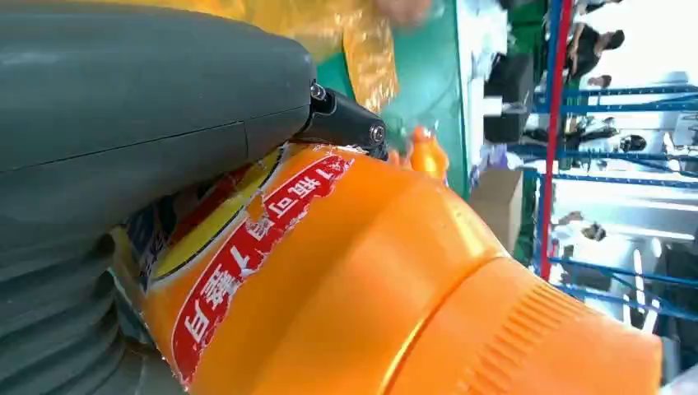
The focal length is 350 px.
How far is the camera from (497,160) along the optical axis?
109.8cm

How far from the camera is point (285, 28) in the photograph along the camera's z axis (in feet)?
1.176

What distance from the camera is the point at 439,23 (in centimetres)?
66.3

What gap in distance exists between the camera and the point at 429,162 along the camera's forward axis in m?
0.559

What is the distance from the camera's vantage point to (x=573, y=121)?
10.145ft
